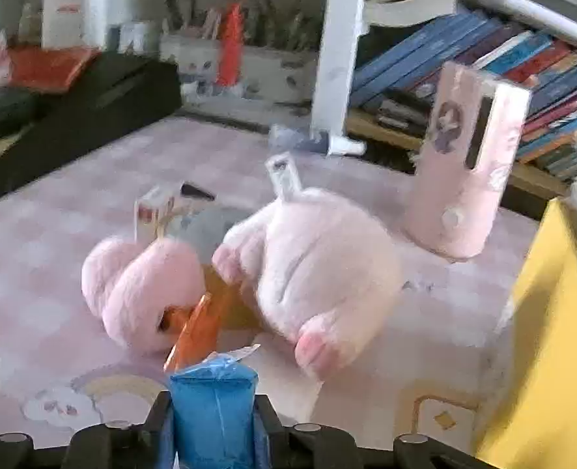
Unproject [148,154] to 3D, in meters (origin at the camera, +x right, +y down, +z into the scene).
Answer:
(-0.154, -0.092, 0.522)

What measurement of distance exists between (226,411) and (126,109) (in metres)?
0.518

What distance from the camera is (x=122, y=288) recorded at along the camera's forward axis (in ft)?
0.775

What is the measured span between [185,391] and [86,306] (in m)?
0.192

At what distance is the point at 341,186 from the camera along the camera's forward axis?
523mm

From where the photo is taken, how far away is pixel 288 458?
0.293ft

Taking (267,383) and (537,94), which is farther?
(537,94)

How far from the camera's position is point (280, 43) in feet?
2.536

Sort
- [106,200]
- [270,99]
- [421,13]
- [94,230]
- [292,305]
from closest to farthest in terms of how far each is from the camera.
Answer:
[292,305]
[94,230]
[106,200]
[421,13]
[270,99]

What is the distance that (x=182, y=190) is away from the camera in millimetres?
438

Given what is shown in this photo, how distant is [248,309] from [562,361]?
0.512 ft

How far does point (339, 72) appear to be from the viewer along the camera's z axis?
0.580 metres

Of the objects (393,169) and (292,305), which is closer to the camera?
(292,305)

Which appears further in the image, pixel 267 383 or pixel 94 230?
pixel 94 230

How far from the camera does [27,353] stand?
238 mm

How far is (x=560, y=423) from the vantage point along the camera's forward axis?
5.46 inches

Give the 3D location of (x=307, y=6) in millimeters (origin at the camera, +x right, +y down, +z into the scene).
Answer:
(44, -394, 778)

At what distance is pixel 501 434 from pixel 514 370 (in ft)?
0.121

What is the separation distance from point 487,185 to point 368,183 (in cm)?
17.1

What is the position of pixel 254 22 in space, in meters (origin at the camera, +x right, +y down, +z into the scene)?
(-0.045, -0.359, 0.768)

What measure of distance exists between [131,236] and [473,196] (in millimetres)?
286

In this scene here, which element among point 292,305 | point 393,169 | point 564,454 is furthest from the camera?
point 393,169

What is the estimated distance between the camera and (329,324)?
0.667ft
